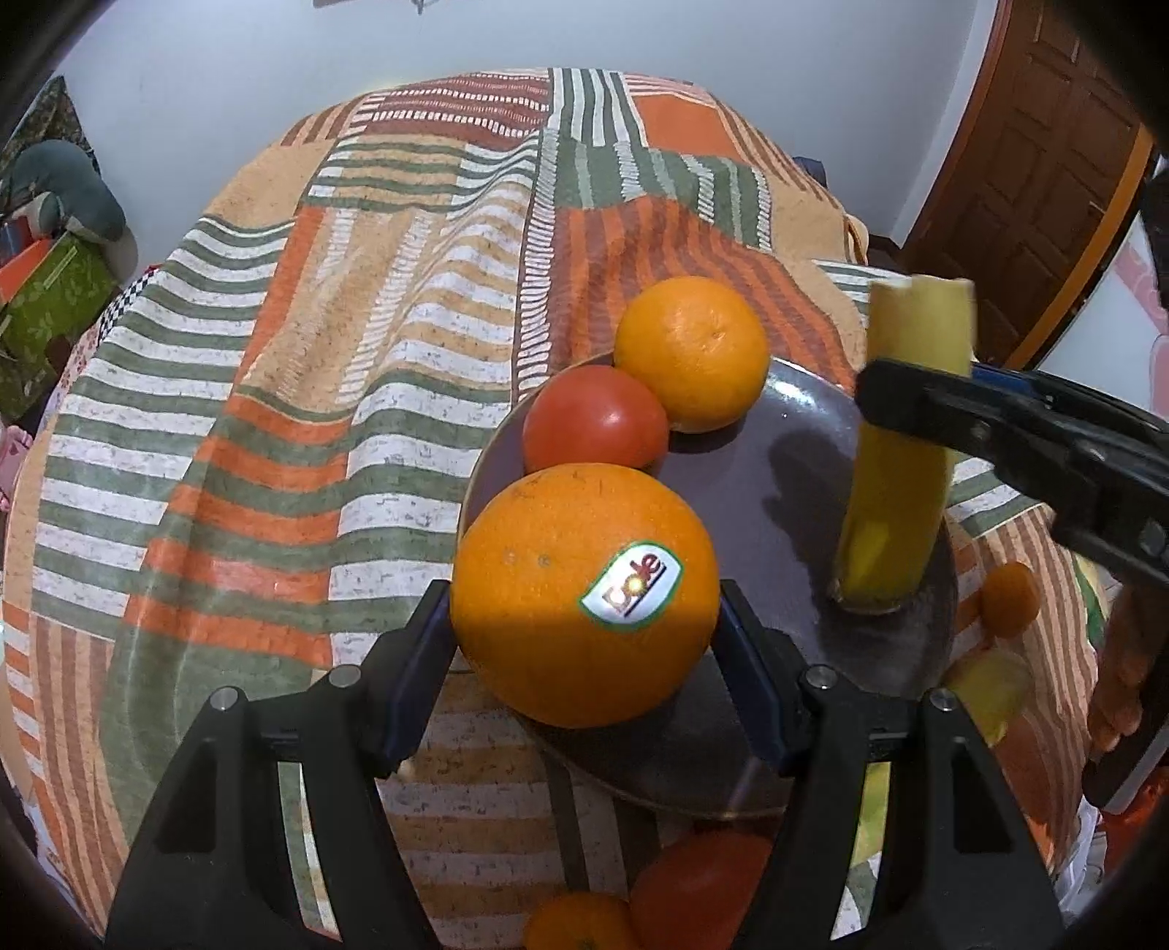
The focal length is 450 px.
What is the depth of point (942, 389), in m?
0.08
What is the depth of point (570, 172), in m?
0.30
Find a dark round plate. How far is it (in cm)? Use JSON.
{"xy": [765, 483], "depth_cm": 17.4}
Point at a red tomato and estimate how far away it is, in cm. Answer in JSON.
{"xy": [590, 413], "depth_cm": 13.7}
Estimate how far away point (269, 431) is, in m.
0.16
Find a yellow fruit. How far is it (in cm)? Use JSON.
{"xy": [692, 337], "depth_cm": 15.5}
